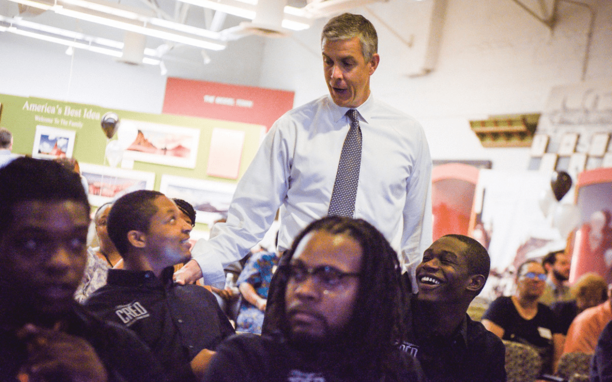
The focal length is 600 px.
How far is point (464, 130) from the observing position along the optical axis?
21.8 feet

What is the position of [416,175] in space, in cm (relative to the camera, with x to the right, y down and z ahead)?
(38, -5, 206)

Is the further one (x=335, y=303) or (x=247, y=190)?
(x=247, y=190)

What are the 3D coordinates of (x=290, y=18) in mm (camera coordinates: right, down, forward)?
(-162, -1864, 6477)

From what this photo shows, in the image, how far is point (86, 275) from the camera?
7.97 feet

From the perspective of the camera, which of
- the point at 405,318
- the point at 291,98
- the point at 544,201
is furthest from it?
the point at 291,98

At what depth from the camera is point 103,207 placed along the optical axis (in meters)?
3.21

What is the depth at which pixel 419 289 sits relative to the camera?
2.04 m

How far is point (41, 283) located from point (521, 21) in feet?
19.6

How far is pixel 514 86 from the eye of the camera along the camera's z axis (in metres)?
6.05

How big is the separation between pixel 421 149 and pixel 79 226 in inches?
52.7

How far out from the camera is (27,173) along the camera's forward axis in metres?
0.99

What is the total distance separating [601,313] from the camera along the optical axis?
394cm

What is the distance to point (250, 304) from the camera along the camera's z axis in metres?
4.29

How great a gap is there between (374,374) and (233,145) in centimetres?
679

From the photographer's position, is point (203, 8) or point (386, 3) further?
point (203, 8)

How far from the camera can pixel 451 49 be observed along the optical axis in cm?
693

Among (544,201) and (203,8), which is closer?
(544,201)

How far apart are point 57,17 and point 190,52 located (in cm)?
254

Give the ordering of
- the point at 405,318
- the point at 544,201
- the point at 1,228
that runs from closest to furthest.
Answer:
1. the point at 1,228
2. the point at 405,318
3. the point at 544,201

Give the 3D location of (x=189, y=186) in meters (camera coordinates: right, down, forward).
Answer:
(-1.50, -0.06, 7.72)

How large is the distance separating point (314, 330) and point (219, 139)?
6871 millimetres

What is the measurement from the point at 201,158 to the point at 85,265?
6.85 metres
